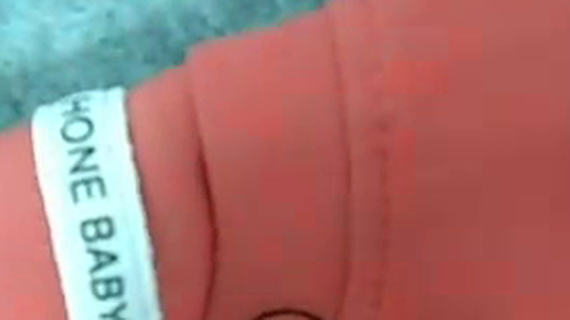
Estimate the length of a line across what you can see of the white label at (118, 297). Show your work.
Physical span ≈ 1.2 cm
Opposite edges: (65, 304), (158, 292)
Span in the image = √((158 − 65)² + (304 − 292)²) = 94 px
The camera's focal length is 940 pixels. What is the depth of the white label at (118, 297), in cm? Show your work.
Distance from the camera = focal length × physical span / span in the image = 940 × 1.2 / 94 = 12.0 cm
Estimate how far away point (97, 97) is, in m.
0.11
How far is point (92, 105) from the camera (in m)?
0.11
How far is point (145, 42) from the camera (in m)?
0.12
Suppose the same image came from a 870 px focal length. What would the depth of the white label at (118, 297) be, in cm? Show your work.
Distance from the camera = focal length × physical span / span in the image = 870 × 1.2 / 94 = 11.1 cm
